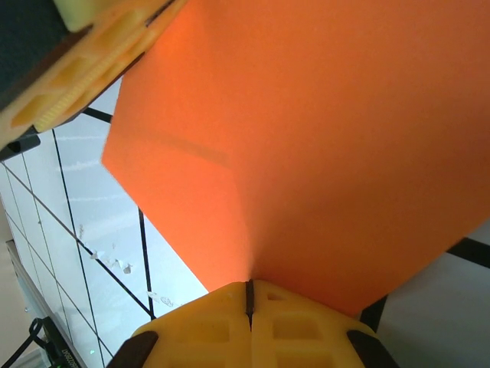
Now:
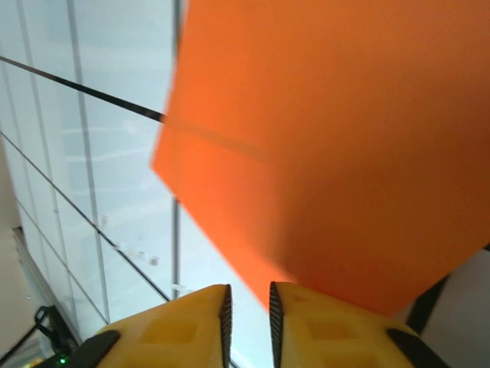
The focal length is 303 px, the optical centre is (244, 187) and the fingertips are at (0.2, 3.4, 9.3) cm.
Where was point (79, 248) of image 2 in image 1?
[63, 258]
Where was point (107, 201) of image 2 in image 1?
[82, 210]
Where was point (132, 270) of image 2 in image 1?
[111, 278]
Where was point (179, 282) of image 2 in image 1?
[151, 289]
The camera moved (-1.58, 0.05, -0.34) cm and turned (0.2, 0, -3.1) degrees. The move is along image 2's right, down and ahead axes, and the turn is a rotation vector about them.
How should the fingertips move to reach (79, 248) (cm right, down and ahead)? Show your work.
Match in image 1: (63, 258)
Lens distortion: small
Without the rotation = (63, 258) rotated by (-0.2, 0, 3.1) degrees = (59, 249)
Shift in x = 59 - 79 = -20 px
Pixels from centre = 59 - 244 = -185 px
Depth = (focal length * move right - pixels from centre * move ahead) / shift = (303 * (-1.58) - (-185) * (-0.34)) / (-20) = (-478.74 - 62.9) / (-20) = -541.64 / (-20) = 27.1 cm
Right of the camera = (x - centre x) * depth / focal length = (79 - 244) * 27.1 / 303 = -14.8 cm
Down from the camera = (y - centre y) * depth / focal length = (248 - 187) * 27.1 / 303 = 5.5 cm
From the fingertips = (right, down, depth) - fingertips = (-14.8, 5.5, 27.1) - (0.2, 3.4, 9.3) = (-15.0, 2.1, 17.8) cm
Between the fingers? no
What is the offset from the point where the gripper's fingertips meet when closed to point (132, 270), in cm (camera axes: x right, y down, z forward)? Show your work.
Match in image 1: (111, 278)
Lens distortion: small
Without the rotation = (111, 278) rotated by (-0.2, 0, 3.1) degrees = (106, 272)
Shift in x = 106 - 132 = -26 px
Pixels from centre = 106 - 244 = -138 px
Depth = (focal length * move right - pixels from centre * move ahead) / shift = (303 * (-1.58) - (-138) * (-0.34)) / (-26) = (-478.74 - 46.92) / (-26) = -525.66 / (-26) = 20.2 cm
Right of the camera = (x - centre x) * depth / focal length = (132 - 244) * 20.2 / 303 = -7.5 cm
Down from the camera = (y - centre y) * depth / focal length = (270 - 187) * 20.2 / 303 = 5.5 cm
From the fingertips = (right, down, depth) - fingertips = (-7.5, 5.5, 20.2) - (0.2, 3.4, 9.3) = (-7.7, 2.1, 10.9) cm
Between the fingers? no
